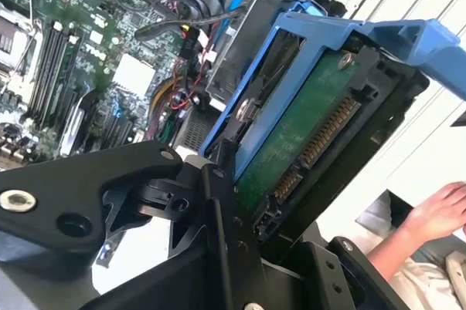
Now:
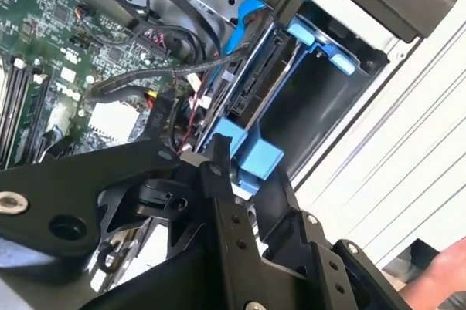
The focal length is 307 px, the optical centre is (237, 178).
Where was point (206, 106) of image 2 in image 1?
[212, 60]
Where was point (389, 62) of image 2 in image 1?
[346, 10]
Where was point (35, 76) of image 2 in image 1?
[71, 37]
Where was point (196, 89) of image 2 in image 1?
[204, 45]
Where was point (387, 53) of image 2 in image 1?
[345, 4]
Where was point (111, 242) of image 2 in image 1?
hidden
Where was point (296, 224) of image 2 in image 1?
on the gripper
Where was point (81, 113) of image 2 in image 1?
[106, 71]
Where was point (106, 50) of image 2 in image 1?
[128, 16]
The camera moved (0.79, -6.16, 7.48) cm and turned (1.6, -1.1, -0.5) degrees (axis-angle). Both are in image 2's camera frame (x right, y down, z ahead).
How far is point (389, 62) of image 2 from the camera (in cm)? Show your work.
Same point in image 1: (346, 10)
Lens distortion: small
Corrected for the turn = (346, 10) rotated by (-1.6, 1.1, 0.5) degrees = (352, 21)
Disparity in y = 21 − 62 = -41 px
Pixels from centre = 21 − 178 = -157 px
Depth = (focal length × move down − pixels from centre × move ahead) / disparity = (307 × (-6.16) − (-157) × 7.48) / (-41) = (-1891.12 − (-1174.36)) / (-41) = -716.76 / (-41) = 17.5 cm
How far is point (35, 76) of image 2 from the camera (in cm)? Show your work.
Same point in image 1: (71, 37)
Lens distortion: small
Corrected for the turn = (71, 37) rotated by (-1.6, 1.1, 0.5) degrees = (82, 47)
Disparity in x = 82 − 35 = 47 px
Pixels from centre = 82 − 237 = -155 px
Depth = (focal length × move right − pixels from centre × move ahead) / disparity = (307 × 0.79 − (-155) × 7.48) / 47 = (242.53 − (-1159.4)) / 47 = 1401.93 / 47 = 29.8 cm
